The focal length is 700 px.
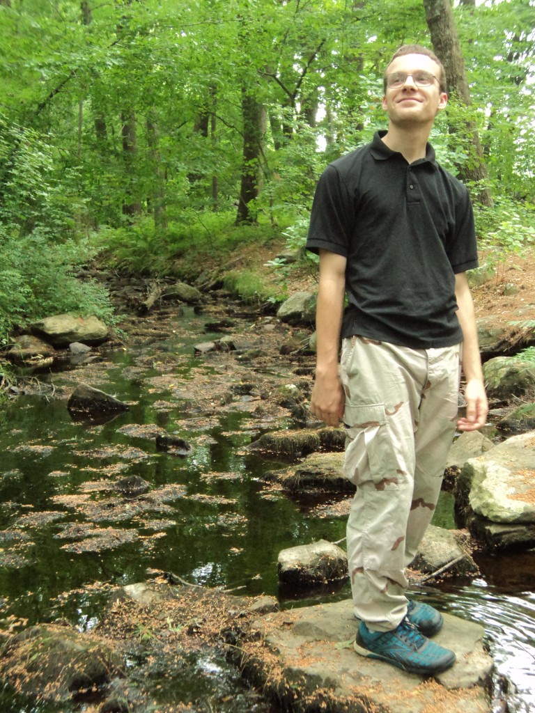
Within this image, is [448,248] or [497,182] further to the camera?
[497,182]

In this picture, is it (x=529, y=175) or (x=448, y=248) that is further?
(x=529, y=175)

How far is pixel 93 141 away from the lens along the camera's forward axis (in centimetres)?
1730

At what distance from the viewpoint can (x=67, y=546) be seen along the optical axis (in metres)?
4.31

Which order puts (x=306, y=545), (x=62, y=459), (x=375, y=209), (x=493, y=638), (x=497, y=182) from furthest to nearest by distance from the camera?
1. (x=497, y=182)
2. (x=62, y=459)
3. (x=306, y=545)
4. (x=493, y=638)
5. (x=375, y=209)

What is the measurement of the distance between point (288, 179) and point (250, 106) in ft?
31.1

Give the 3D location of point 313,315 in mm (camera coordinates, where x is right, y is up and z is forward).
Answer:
(858, 767, 13094)

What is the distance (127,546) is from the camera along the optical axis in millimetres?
4316

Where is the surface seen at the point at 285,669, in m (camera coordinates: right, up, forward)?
(0.07, -1.21, 2.69)

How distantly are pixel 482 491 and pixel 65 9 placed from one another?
14.6 metres

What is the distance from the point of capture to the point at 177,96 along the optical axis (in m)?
17.1

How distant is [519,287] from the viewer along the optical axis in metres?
10.2

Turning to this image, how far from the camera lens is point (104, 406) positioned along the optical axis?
8.01 m

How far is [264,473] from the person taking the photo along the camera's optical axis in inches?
229

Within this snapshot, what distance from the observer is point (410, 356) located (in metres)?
2.58

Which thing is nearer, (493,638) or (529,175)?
(493,638)

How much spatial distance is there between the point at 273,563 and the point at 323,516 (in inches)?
33.6

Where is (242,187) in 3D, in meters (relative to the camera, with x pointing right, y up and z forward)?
(-0.77, 5.11, 21.06)

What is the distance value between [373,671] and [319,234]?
1650 mm

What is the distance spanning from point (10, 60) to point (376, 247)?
41.5 ft

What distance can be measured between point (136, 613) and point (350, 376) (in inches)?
65.6

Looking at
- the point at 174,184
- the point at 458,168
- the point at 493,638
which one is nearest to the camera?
the point at 493,638

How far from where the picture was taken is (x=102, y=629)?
324cm
